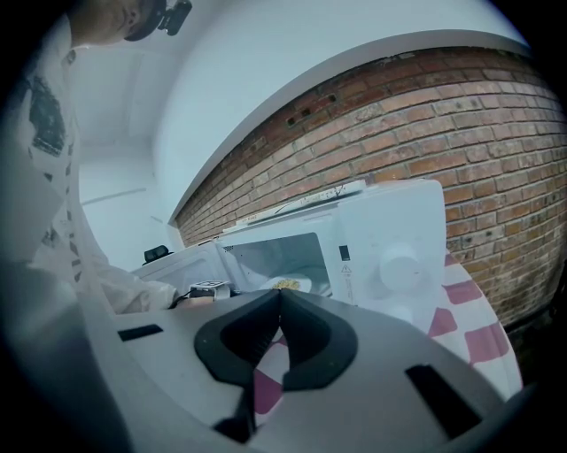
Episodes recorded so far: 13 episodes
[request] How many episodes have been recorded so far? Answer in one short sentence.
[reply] So far, 13 episodes have been recorded.
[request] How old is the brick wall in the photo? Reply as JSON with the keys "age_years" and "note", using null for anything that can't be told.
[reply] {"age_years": null, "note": "The photo doesn't show how old the brick wall is."}
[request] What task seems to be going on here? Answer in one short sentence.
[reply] A gripper seems to be putting food into a microwave or taking it out.
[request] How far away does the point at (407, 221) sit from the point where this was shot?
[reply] roughly 93 mm
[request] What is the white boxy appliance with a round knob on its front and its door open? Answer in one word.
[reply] Microwave
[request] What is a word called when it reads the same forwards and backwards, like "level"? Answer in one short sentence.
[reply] It is called a palindrome.
